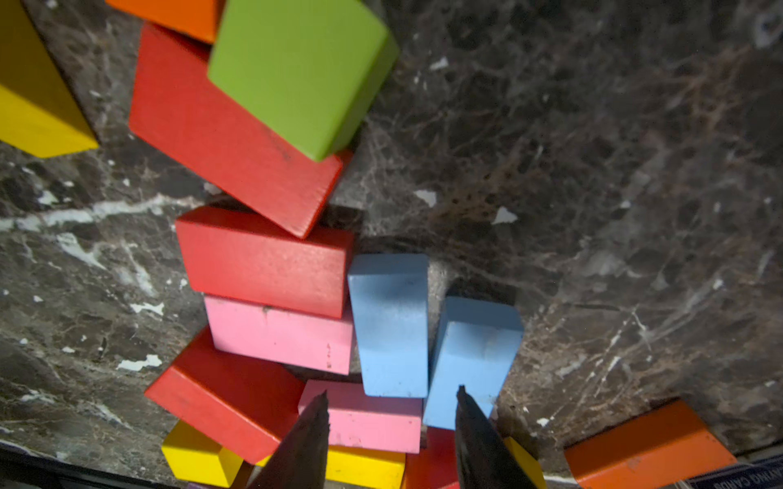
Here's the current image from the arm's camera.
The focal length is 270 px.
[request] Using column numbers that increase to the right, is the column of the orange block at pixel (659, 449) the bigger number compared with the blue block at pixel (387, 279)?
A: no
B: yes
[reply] B
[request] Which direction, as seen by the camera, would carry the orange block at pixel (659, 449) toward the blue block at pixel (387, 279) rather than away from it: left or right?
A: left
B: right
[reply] A
